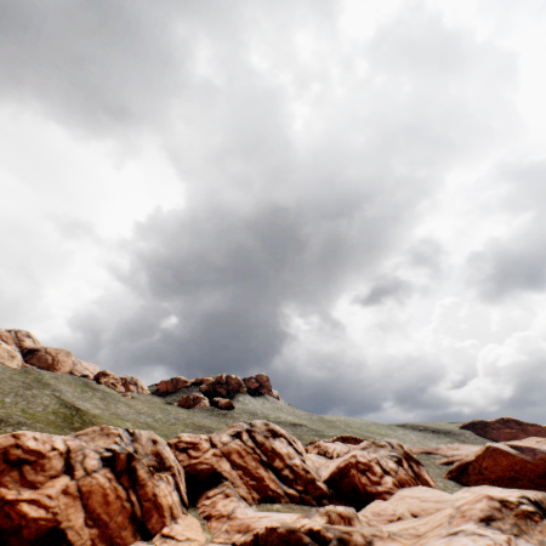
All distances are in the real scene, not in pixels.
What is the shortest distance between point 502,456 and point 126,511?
45.1m

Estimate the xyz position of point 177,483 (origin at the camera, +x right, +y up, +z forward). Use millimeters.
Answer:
(-7470, -16864, 29080)

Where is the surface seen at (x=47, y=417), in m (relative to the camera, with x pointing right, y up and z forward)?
(-29.62, -19.69, 49.98)

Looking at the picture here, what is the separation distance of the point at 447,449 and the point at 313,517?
53636 millimetres

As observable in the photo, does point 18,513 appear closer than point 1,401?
Yes

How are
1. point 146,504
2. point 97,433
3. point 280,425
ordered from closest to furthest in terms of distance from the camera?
point 146,504 < point 97,433 < point 280,425

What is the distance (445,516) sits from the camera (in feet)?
72.5

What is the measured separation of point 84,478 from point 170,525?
6.93 metres

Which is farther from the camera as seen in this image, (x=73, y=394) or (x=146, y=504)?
(x=73, y=394)

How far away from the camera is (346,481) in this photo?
120ft

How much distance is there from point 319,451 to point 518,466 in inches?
975

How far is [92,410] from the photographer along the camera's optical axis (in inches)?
2237

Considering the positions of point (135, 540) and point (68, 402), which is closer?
point (135, 540)

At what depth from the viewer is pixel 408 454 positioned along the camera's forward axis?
44944 mm

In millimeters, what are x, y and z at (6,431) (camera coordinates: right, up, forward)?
(-29880, -18276, 42534)

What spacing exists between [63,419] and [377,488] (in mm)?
41060

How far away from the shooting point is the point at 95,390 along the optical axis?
2853 inches

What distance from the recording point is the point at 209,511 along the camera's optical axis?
2915 cm

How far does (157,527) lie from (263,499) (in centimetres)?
1153

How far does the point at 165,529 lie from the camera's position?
24.8m

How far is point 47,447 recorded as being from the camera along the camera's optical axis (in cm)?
2444

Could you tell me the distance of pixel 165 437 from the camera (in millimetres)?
53506

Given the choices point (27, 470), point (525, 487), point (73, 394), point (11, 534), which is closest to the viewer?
point (11, 534)
